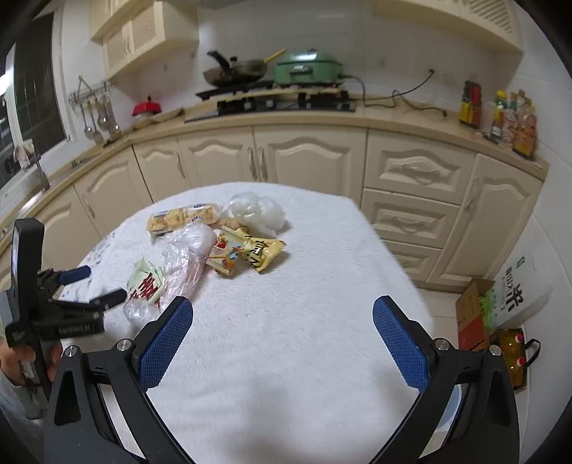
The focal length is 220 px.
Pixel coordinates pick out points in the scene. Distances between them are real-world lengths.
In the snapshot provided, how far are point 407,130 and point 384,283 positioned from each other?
56.0 cm

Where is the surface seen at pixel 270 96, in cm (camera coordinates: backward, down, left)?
(-76.1, -55.5, 3.7)

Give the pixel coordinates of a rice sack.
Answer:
[522,288]

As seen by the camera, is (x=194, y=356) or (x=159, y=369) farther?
(x=194, y=356)

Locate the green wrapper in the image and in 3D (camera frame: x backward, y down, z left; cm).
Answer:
[146, 282], at (-22.5, 5.7, 16.0)

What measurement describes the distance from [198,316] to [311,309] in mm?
119

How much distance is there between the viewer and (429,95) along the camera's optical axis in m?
0.775

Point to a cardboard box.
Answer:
(471, 313)

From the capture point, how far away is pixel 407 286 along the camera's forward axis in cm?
21.0

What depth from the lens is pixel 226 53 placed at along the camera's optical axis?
976 mm

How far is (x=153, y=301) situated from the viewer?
212 millimetres

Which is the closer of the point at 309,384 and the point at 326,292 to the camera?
the point at 309,384

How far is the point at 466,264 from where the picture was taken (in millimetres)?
729

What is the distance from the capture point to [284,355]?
0.174m

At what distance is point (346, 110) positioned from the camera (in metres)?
0.652

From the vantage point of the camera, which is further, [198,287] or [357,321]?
[198,287]

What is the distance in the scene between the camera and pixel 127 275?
0.896 ft

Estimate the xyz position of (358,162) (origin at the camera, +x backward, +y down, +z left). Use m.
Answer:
(-0.673, -0.241, -0.259)

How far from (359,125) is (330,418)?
0.698 meters

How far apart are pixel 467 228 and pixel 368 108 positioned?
0.611 meters

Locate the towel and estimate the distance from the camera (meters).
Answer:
(286, 357), 0.172 meters
